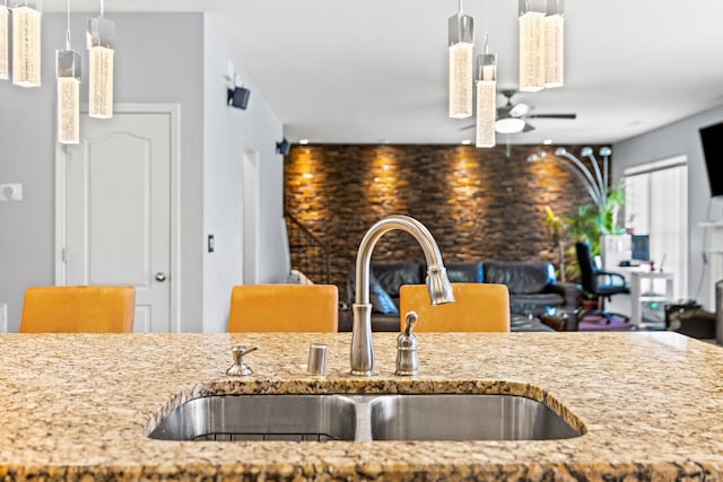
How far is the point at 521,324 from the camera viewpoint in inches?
181

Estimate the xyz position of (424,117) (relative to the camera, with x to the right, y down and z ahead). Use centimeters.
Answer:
(77, -152, 778)

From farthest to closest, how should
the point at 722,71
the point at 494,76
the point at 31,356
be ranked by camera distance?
1. the point at 722,71
2. the point at 494,76
3. the point at 31,356

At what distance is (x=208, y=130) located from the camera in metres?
4.22

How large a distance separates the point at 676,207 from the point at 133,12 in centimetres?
703

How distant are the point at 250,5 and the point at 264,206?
324cm

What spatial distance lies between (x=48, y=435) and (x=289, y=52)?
14.4 feet

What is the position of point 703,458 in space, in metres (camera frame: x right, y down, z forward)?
(0.44, 0.28, 0.82)

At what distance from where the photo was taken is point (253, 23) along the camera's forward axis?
4254 mm

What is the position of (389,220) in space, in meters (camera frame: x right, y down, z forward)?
(0.05, -0.04, 1.22)

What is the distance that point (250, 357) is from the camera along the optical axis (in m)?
1.52

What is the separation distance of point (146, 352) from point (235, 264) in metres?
3.68

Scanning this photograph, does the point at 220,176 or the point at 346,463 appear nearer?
the point at 346,463

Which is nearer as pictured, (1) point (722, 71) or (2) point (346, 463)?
(2) point (346, 463)

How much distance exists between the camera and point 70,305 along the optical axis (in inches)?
87.7

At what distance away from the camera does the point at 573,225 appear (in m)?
9.38

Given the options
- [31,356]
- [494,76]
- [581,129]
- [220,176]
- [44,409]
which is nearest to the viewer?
[44,409]

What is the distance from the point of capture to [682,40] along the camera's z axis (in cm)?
464

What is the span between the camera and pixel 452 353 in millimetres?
1588

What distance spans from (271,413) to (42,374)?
0.51 metres

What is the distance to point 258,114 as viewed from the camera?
630 centimetres

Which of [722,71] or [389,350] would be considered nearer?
[389,350]

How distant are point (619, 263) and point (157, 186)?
6.51 meters
